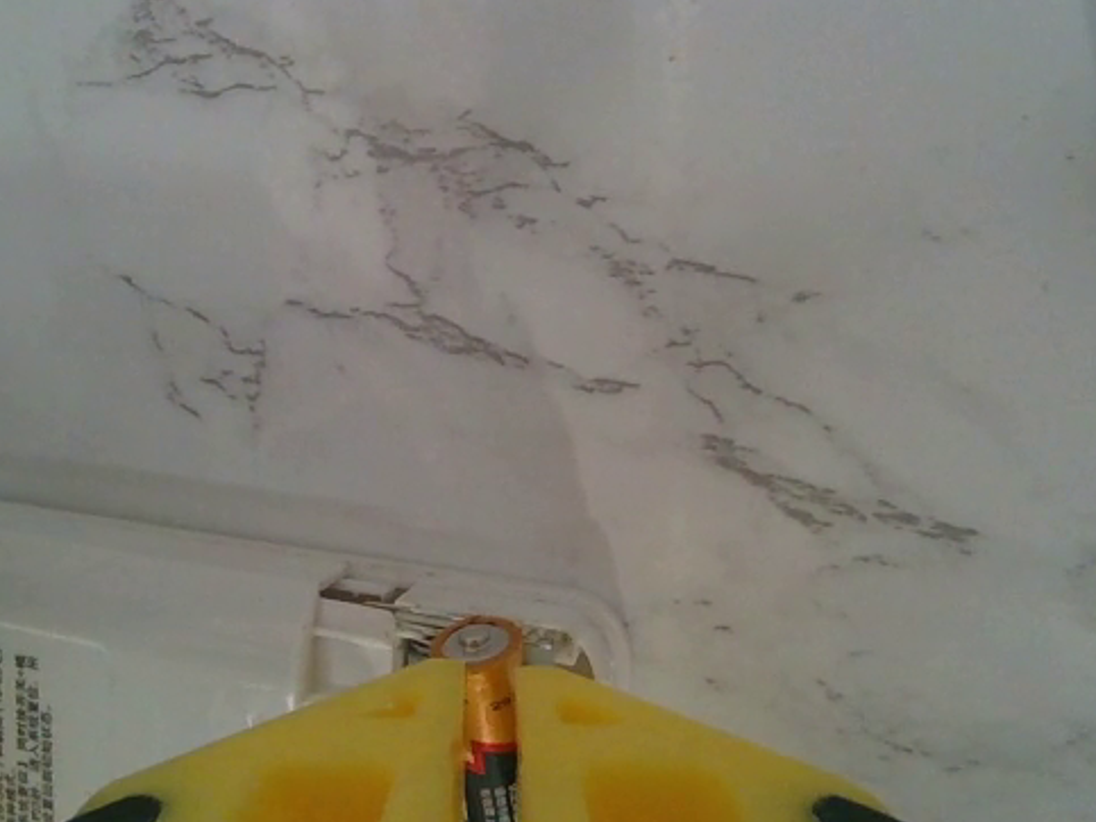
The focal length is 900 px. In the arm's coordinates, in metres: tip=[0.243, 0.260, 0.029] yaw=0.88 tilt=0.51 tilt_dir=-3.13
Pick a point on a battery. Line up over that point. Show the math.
Battery: pixel (489, 732)
Going straight down, the gripper lands at: (523, 669)
Gap right in the picture ~ 0.001 m
Gap up in the picture ~ -0.002 m
Picture right, in the arm's axes = (cos(yaw), sin(yaw)) = (cos(0.88), sin(0.88)) = (0.637, 0.771)
Picture up, in the arm's axes = (-sin(yaw), cos(yaw)) = (-0.771, 0.637)
Move = gap right * picture right + gap up * picture up = 0.001 * (0.637, 0.771) + (-0.002) * (-0.771, 0.637) = (0.002, -0.001) m
Goal = tip + move = (0.243, 0.260) + (0.002, -0.001) = (0.245, 0.259) m
Length of the move = sqrt(0.002**2 + (-0.001)**2) = 0.002 m
Lined up already (within 0.02 m)? 0.002 < 0.02, so yes
